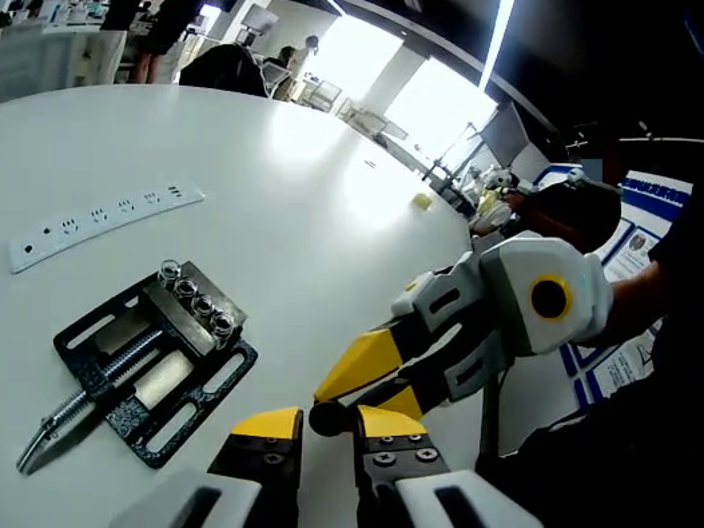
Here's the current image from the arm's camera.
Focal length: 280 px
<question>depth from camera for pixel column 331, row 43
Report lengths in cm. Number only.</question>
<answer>513.7</answer>
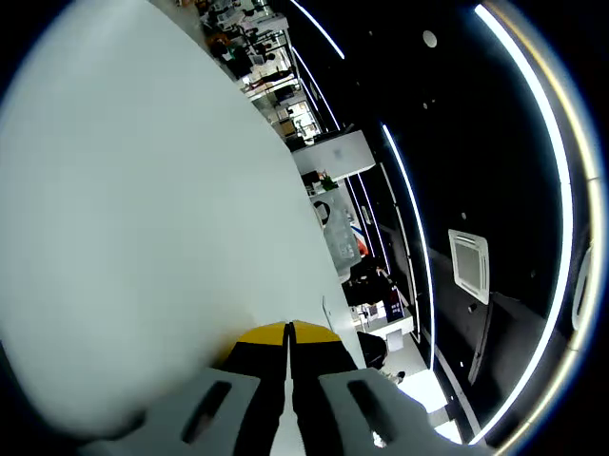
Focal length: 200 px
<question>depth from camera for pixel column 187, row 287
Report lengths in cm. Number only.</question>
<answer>7.4</answer>
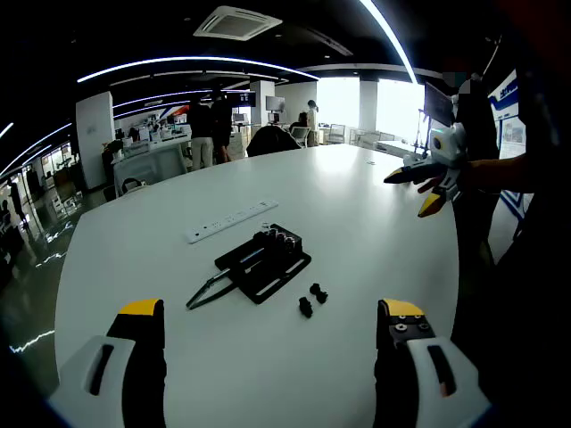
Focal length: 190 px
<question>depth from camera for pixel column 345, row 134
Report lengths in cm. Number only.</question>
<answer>555.3</answer>
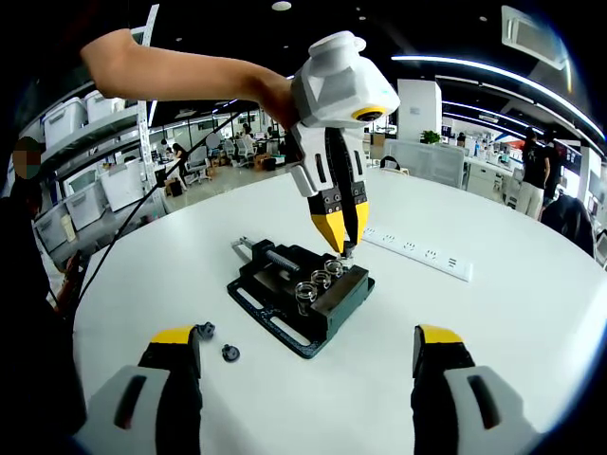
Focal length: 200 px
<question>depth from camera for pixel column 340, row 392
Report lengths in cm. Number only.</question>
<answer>13.3</answer>
